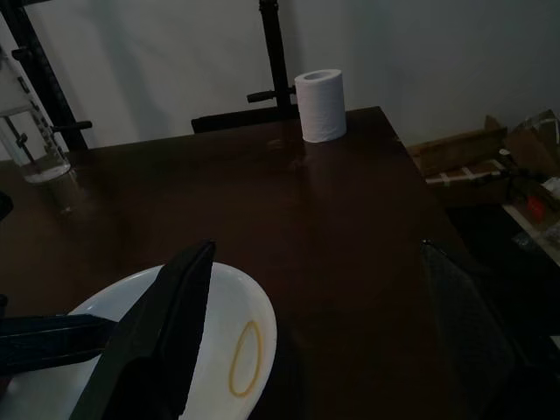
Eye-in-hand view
depth of the point at (297, 330)
(in cm) Use a full sentence.
The camera sees the point at (297, 330) at a depth of 24.0 cm.
Say whether the point at (226, 290) is located less than 16 cm from the camera that shot this. True or false?
False.
distance the point at (193, 221) and the point at (297, 330)
(in cm) Use a full sentence.
A straight line from the point at (193, 221) to the point at (297, 330) would be 19.3 cm long.
Give the 3D distance separating the point at (226, 290) and the point at (113, 286). (in cm) Use a full sentence.
distance from the point at (226, 290) to the point at (113, 286) is roughly 7.8 cm
what depth is the point at (186, 312) at
(in cm) Use a full sentence.
The depth at the point at (186, 312) is 8.0 cm.
Farther one, the point at (113, 286) or the point at (193, 221)? Use a full sentence.
Comparing the point at (113, 286) with the point at (193, 221), the object at greater depth is the point at (193, 221).
How far does the point at (214, 376) lie from the point of view of this shot (cm)? Use a full sentence.
The z-distance from the camera to the point at (214, 376) is 21.0 cm.
Compute the depth of the point at (304, 360) in camera coordinates. (in cm) Use a full sentence.
The picture puts the point at (304, 360) at a depth of 21.9 cm.
